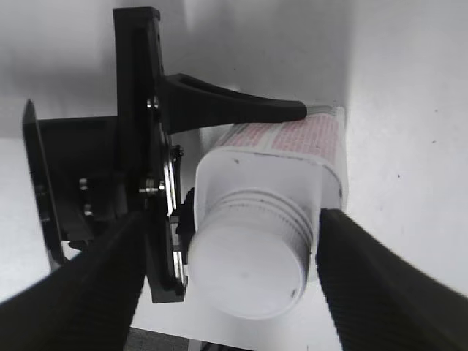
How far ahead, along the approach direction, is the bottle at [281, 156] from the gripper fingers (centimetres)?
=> 1.4
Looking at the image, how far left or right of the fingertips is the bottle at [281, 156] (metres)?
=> 0.018 right
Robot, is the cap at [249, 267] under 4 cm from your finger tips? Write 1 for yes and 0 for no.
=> 1
